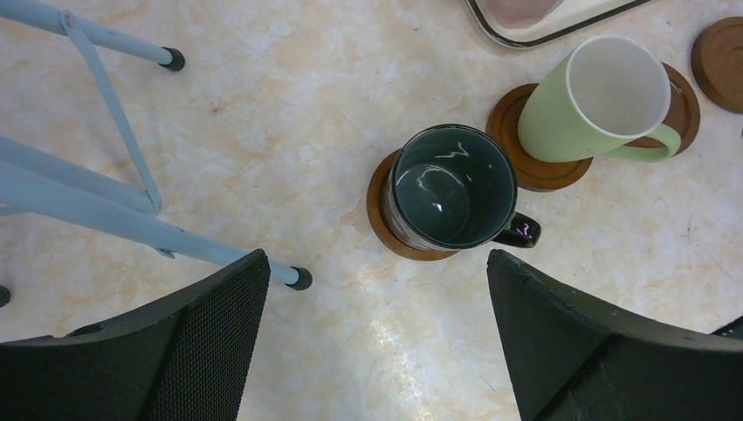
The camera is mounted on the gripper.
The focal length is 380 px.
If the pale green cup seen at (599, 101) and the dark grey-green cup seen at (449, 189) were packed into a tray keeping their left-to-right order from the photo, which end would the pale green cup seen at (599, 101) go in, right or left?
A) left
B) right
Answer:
B
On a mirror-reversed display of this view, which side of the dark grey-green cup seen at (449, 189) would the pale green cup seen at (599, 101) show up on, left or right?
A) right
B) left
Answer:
B
